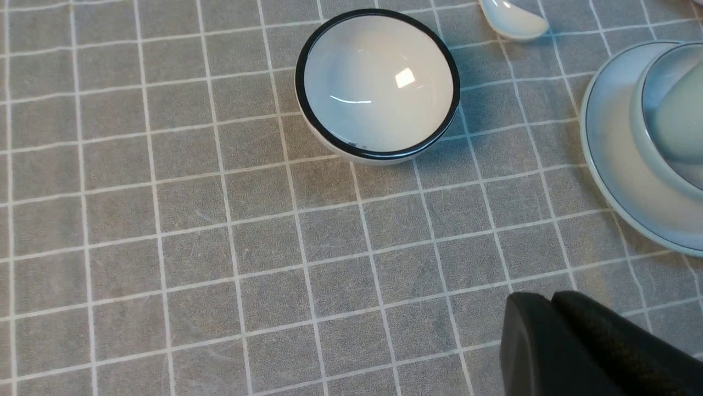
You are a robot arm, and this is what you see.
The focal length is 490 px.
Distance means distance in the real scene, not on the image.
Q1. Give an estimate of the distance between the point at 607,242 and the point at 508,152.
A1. about 0.10 m

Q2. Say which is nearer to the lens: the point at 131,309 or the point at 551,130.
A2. the point at 131,309

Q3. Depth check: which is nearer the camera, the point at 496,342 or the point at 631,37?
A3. the point at 496,342

